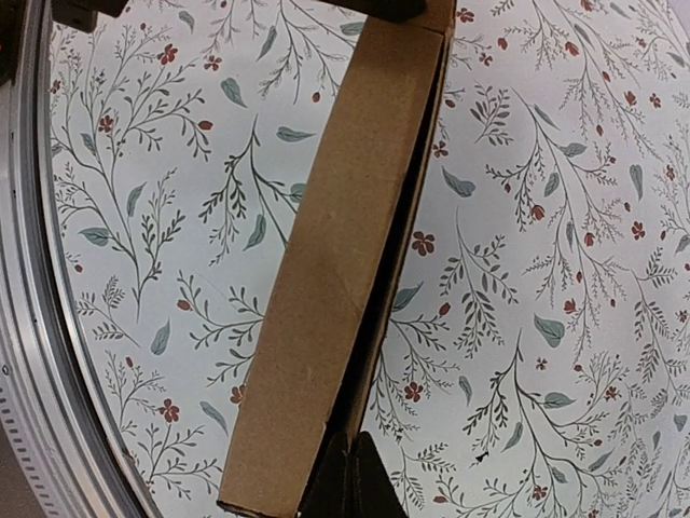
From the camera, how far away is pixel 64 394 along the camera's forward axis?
9.58 inches

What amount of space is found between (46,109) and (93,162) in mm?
99

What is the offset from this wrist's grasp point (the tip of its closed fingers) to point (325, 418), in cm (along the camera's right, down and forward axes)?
(-0.8, 0.0, 1.9)

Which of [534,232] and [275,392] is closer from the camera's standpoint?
[275,392]

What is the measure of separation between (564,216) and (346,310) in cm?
22.0

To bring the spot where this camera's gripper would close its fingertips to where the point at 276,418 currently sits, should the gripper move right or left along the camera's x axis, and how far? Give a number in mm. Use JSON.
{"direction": "left", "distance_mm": 25}

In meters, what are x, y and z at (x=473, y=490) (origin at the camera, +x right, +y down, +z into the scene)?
(0.103, 0.189, 0.244)

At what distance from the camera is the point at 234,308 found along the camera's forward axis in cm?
24.6

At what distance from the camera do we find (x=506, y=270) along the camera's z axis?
24.8 centimetres

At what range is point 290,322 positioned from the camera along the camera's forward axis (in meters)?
0.12

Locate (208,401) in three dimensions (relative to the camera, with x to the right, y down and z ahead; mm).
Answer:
(-102, 107, 245)

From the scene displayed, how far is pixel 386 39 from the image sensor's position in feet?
0.38

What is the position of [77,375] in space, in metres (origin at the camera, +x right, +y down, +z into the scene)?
(-0.246, 0.108, 0.262)

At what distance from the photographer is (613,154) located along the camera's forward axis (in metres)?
0.25

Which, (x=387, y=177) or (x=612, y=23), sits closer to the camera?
(x=387, y=177)

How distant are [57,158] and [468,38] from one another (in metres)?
0.36

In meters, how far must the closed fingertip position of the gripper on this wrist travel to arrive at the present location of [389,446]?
0.18

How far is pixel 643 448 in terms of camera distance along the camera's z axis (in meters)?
0.24

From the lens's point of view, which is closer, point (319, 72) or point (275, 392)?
point (275, 392)

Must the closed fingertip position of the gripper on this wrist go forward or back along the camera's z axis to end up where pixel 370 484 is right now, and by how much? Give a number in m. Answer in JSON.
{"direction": "back", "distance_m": 0.025}

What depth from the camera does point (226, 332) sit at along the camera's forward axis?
0.25 meters

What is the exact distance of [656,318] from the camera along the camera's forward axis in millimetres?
248

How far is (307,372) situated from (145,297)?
19.1 cm

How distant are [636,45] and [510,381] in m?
0.36

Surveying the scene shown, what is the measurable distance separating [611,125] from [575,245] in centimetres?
11.9
